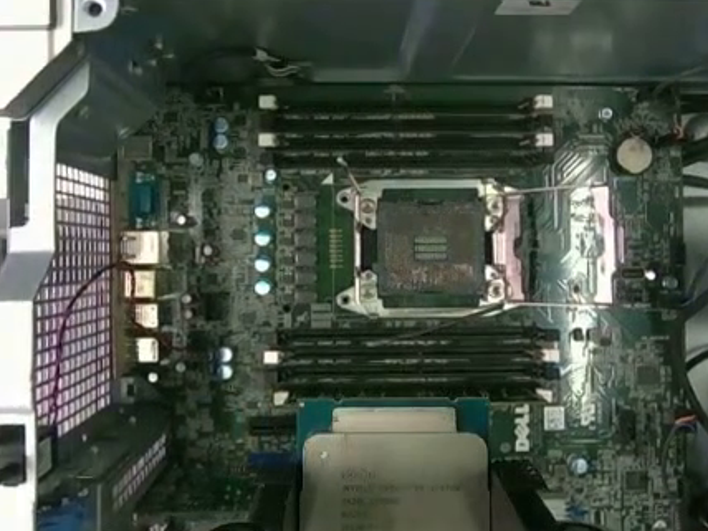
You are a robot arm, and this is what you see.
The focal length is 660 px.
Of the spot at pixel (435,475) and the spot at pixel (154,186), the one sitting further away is the spot at pixel (154,186).
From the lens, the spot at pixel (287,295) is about 364 mm away.
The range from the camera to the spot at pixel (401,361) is 364 mm.
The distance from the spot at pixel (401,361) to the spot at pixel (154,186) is 167 mm.
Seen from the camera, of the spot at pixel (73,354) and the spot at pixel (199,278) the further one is the spot at pixel (199,278).
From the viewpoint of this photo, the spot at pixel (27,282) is 216 mm away.
